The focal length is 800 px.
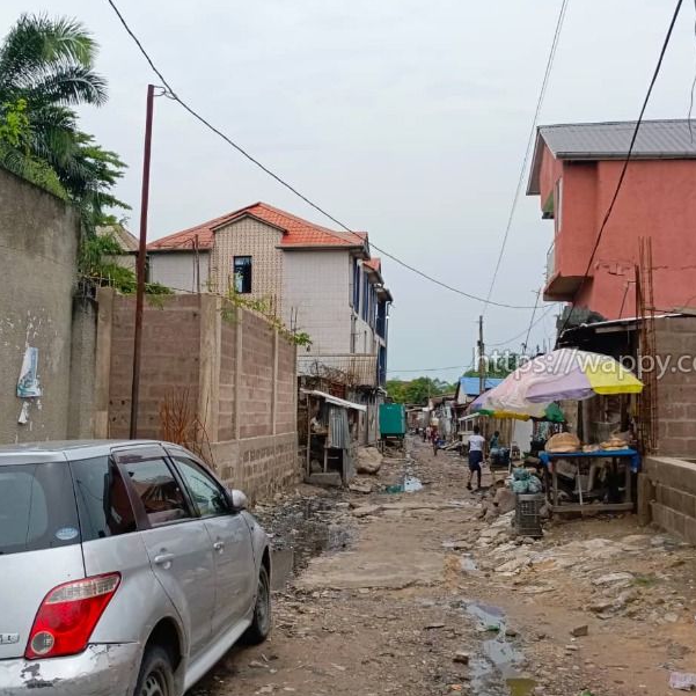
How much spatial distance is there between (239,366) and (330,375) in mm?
12073

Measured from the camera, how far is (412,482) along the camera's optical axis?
2524 cm

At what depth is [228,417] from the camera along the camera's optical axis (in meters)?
14.4

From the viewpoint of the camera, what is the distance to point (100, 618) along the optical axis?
340cm

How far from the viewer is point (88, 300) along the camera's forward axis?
10327 mm

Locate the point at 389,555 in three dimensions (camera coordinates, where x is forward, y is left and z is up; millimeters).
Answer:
(11275, -585, -2917)

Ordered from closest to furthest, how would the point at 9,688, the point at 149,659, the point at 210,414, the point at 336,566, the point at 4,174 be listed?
1. the point at 9,688
2. the point at 149,659
3. the point at 4,174
4. the point at 336,566
5. the point at 210,414

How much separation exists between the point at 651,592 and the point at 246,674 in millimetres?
4106

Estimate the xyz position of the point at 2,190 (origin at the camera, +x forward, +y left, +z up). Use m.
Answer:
(8.29, 3.58, 1.63)

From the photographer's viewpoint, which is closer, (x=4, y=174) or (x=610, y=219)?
(x=4, y=174)

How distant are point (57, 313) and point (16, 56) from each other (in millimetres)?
14922

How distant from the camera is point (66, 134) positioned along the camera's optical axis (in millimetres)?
22018

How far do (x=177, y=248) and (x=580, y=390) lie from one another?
23.7 meters

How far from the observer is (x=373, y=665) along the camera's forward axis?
232 inches

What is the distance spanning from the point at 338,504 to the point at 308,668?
39.7 feet

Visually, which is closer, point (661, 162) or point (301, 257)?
point (661, 162)

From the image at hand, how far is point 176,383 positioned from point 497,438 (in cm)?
2003

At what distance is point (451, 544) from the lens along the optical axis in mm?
12211

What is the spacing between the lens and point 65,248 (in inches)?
382

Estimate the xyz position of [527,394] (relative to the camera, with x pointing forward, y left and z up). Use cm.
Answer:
(1228, -272, -71)

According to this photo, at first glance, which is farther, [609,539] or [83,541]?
[609,539]

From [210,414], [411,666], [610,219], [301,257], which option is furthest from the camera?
[301,257]

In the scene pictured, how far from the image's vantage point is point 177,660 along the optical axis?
164 inches
